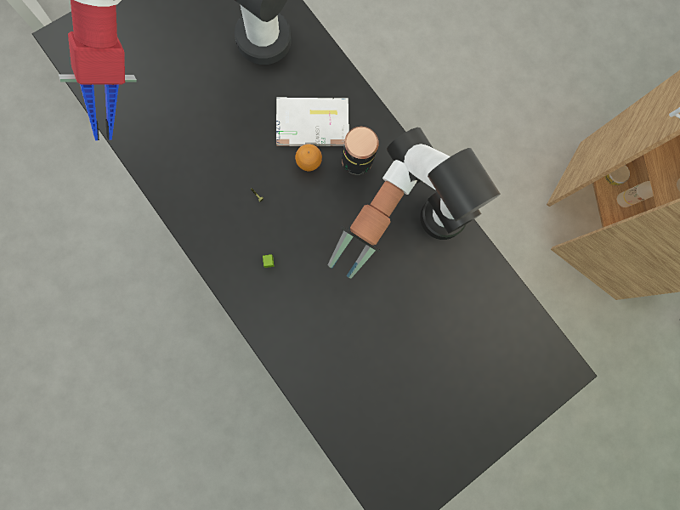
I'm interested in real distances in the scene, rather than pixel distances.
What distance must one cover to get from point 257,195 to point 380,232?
31.8cm

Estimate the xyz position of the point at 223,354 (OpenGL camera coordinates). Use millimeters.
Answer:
(-407, -347, -1697)

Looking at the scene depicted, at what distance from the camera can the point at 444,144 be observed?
74.05 inches

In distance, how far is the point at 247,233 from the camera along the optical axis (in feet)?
3.604

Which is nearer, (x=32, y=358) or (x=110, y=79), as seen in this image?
(x=110, y=79)

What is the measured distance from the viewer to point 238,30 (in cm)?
114.5

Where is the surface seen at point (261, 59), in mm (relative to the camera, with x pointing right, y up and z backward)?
(-186, 463, -1143)

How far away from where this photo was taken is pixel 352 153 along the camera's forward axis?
1030mm

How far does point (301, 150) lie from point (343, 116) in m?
0.146

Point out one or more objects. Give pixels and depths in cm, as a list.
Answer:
- can (359,150): 103.2 cm
- book (311,121): 114.0 cm

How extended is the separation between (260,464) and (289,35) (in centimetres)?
133.7

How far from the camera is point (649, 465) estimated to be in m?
1.719

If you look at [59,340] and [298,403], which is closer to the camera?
[298,403]

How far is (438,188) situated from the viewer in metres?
0.762

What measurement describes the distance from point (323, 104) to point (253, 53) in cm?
20.1

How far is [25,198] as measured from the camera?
5.737 feet

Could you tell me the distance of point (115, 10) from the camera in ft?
2.440

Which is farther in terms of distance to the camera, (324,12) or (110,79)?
(324,12)
